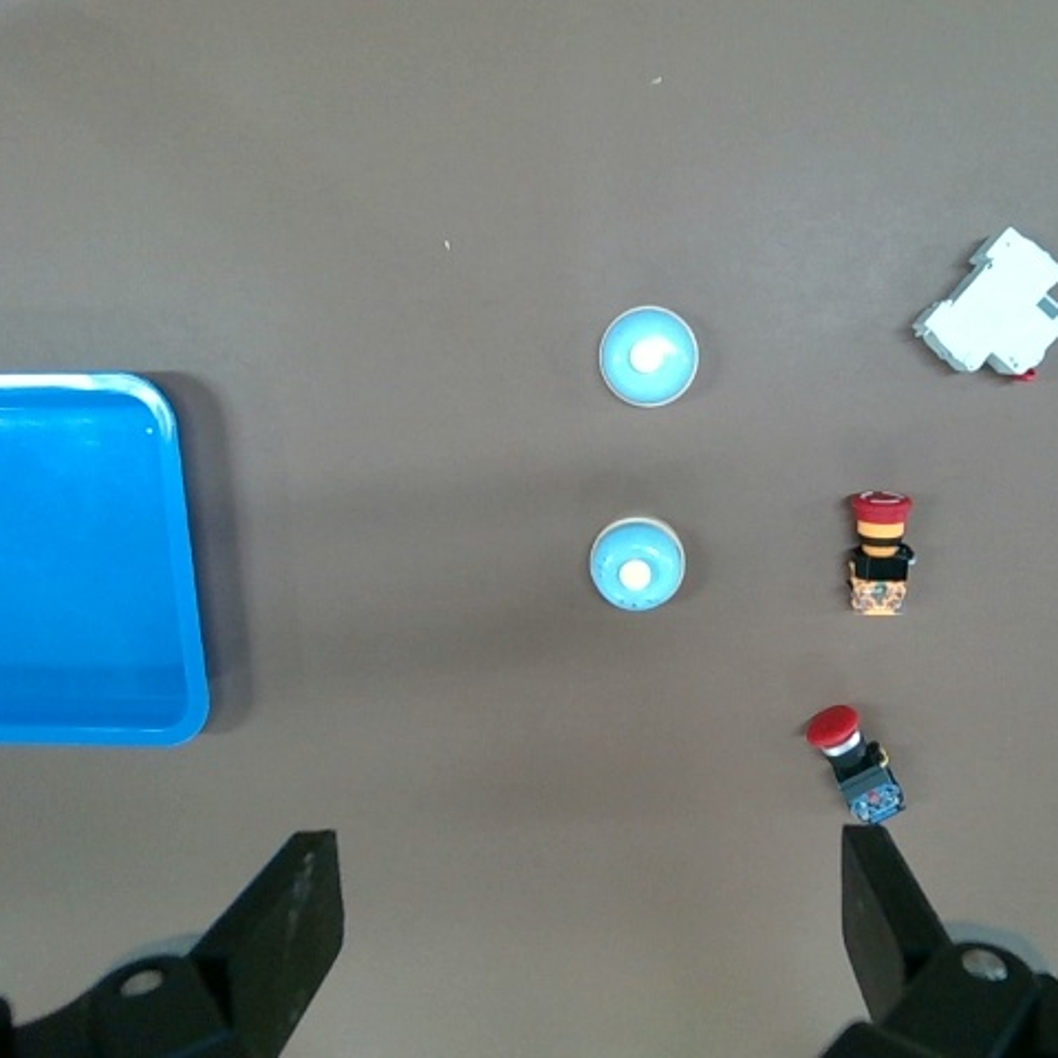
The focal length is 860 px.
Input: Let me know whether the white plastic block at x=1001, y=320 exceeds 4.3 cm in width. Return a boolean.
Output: True
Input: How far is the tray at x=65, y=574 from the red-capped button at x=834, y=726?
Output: 56.2 cm.
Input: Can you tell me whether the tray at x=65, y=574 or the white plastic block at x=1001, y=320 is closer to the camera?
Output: The white plastic block.
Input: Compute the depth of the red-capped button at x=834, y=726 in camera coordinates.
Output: 58.0 cm.
